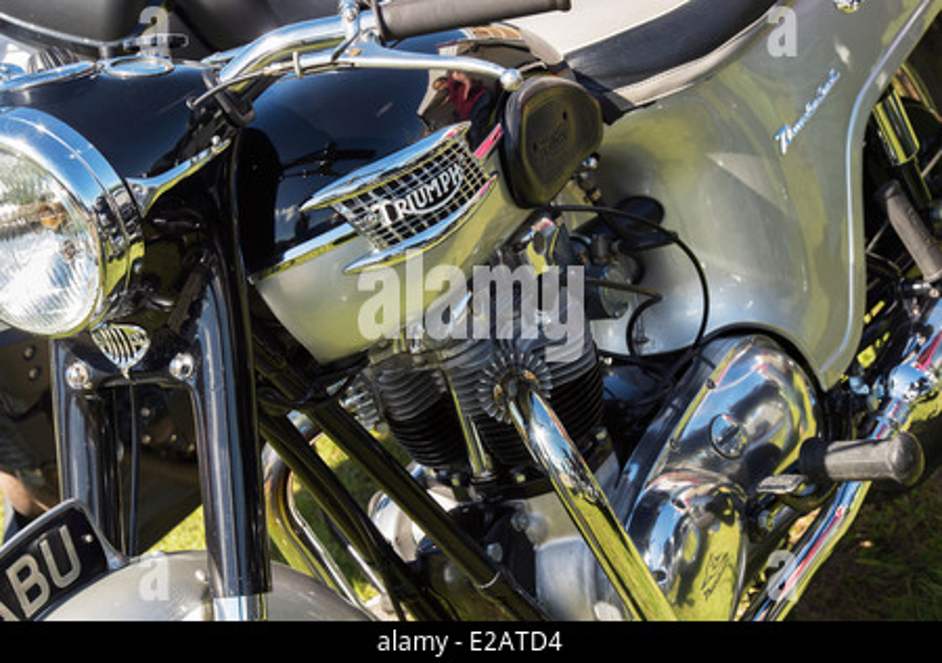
Input: Please tell me the depth of the front fender near (191,595) as seen from the camera. Report lengths in centimeters.
Output: 177cm.
Input: Can you estimate how far the triumph badge near (421,197) is from the chrome engine cover near (675,488) in centimeters?
Output: 56cm.
Input: Please tell me the depth of the chrome engine cover near (675,488) as seen from the camera. Report lengths in centimeters.
Output: 222cm.
